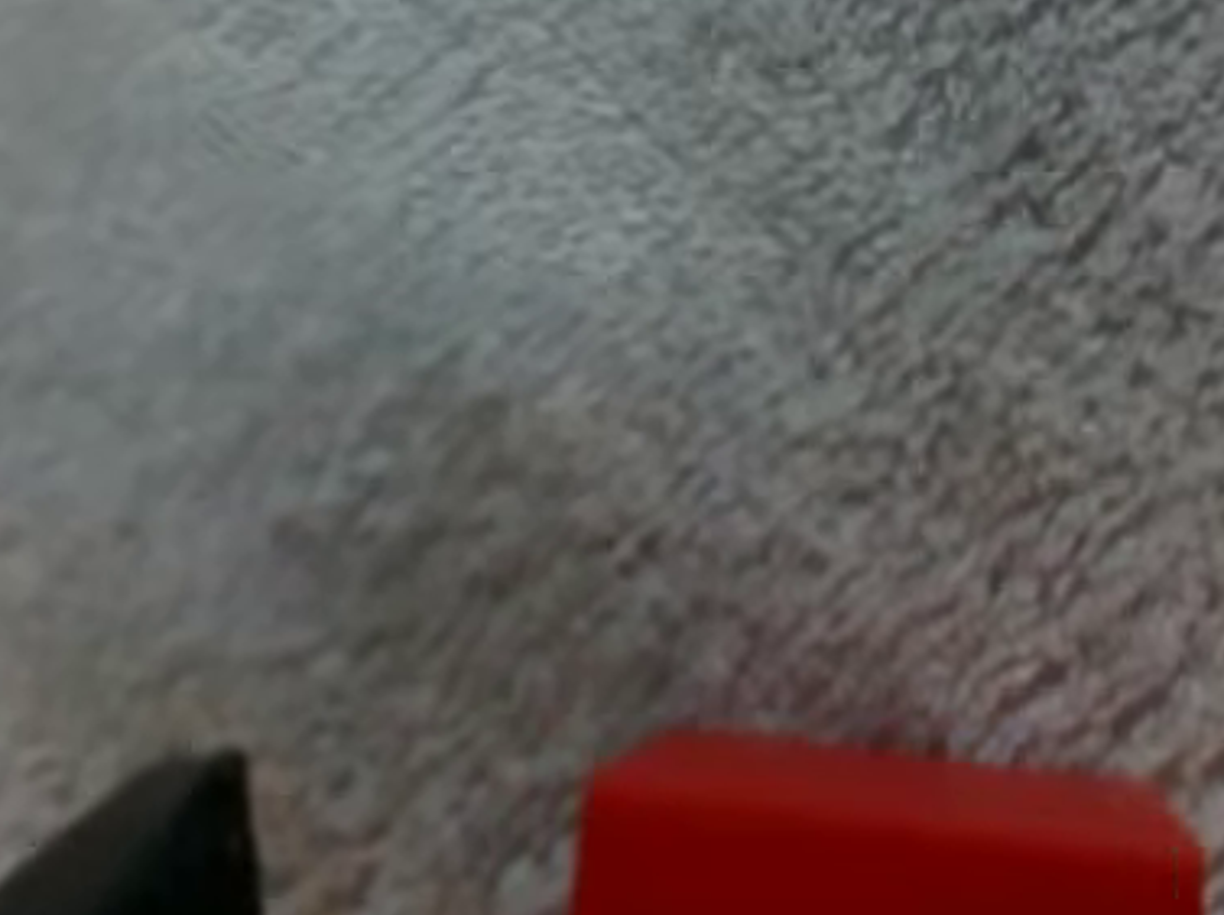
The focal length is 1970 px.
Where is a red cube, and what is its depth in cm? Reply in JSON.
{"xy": [758, 871], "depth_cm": 11.6}
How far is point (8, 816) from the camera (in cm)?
16.3
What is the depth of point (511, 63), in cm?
17.1
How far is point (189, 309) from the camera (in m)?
0.17
